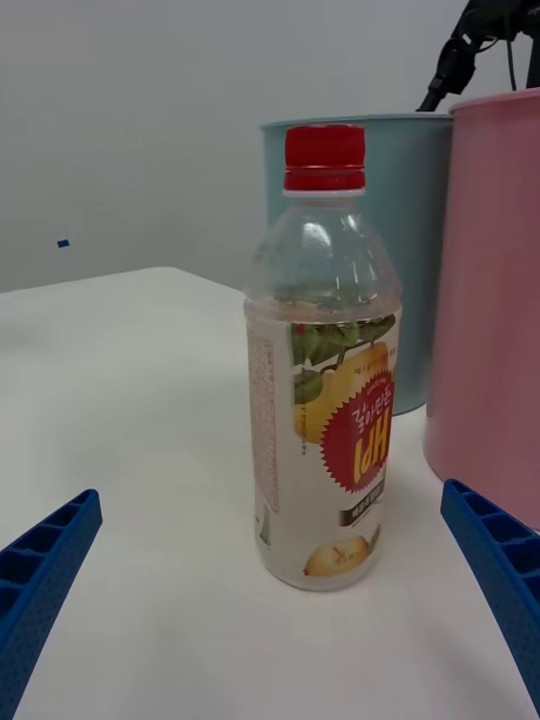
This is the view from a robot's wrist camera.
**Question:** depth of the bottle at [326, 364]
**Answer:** About 17.8 cm

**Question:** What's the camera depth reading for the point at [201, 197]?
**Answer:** About 148.1 cm

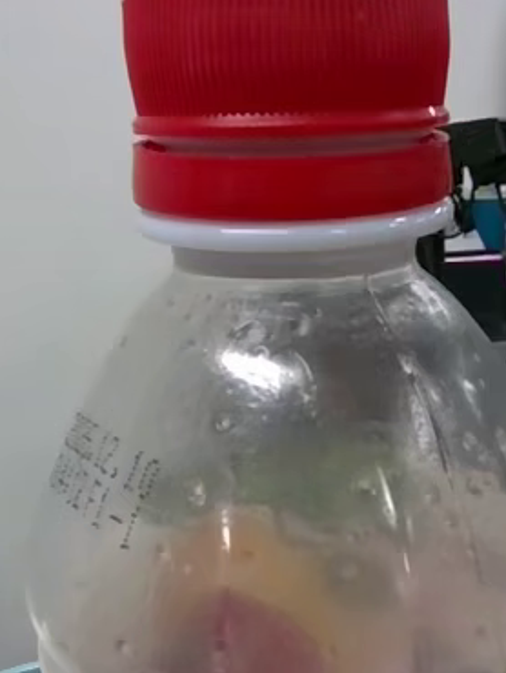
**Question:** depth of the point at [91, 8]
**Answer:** About 150.3 cm

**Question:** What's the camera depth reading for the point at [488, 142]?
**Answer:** About 59.7 cm

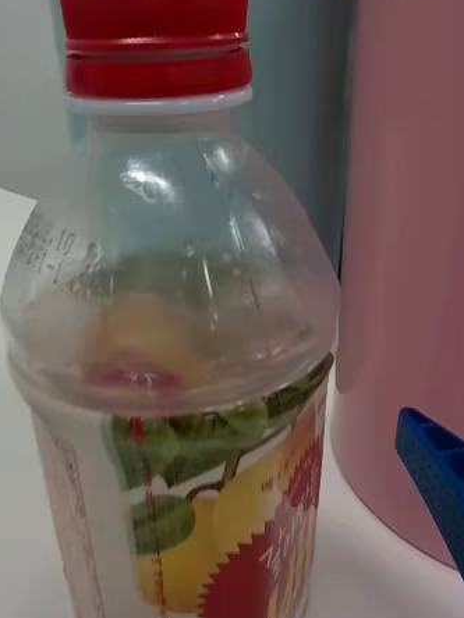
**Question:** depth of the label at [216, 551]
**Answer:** About 10.5 cm

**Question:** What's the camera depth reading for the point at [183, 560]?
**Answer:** About 10.5 cm

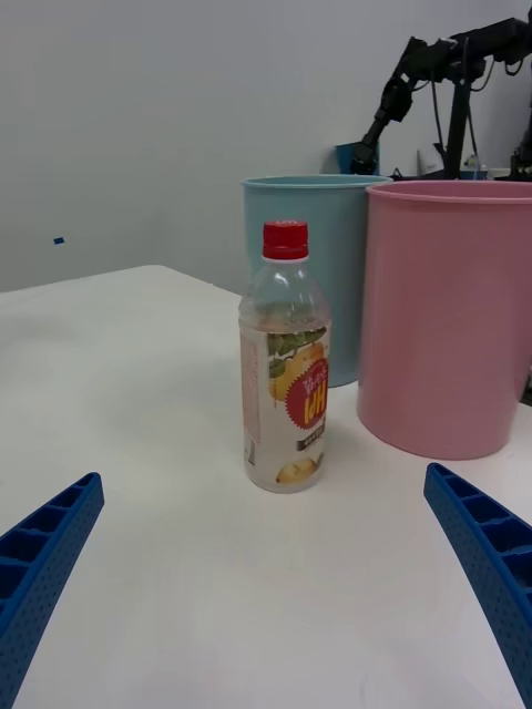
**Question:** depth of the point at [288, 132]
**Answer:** About 177.0 cm

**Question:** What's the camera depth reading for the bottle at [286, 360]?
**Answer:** About 30.2 cm

